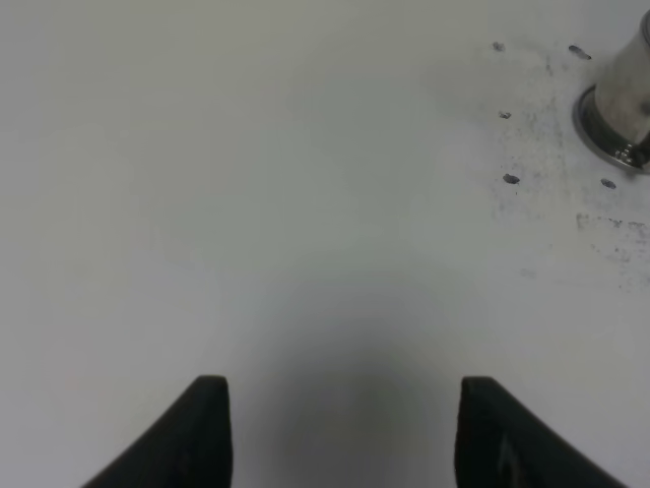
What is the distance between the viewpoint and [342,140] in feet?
1.46

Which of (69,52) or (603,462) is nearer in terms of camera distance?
(603,462)

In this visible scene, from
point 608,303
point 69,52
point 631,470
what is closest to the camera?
point 631,470

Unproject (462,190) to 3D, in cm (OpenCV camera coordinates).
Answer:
(9.5, -3.4, 42.7)

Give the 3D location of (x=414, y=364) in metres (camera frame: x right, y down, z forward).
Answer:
(0.051, 0.070, 0.351)

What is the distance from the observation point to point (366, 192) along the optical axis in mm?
419

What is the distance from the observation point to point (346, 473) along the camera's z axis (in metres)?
0.32

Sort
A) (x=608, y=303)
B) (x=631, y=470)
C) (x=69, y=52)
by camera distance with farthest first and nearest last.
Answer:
(x=69, y=52)
(x=608, y=303)
(x=631, y=470)

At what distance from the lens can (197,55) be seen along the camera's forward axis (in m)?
0.48

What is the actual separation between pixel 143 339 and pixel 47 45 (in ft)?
0.86

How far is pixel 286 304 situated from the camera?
0.37 metres

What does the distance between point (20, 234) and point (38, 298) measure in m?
0.05

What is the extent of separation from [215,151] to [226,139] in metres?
0.01

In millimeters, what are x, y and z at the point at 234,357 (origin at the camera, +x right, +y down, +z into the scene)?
(-50, 65, 345)

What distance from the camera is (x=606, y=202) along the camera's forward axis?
1.410ft

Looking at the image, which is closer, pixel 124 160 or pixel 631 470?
pixel 631 470

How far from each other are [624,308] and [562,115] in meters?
0.16

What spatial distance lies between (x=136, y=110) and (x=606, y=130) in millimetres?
342

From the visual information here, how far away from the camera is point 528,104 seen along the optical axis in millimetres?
475

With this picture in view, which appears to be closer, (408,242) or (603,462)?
(603,462)

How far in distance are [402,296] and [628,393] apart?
0.14 meters

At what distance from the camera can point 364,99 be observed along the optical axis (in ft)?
1.53

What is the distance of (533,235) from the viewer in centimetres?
41.1
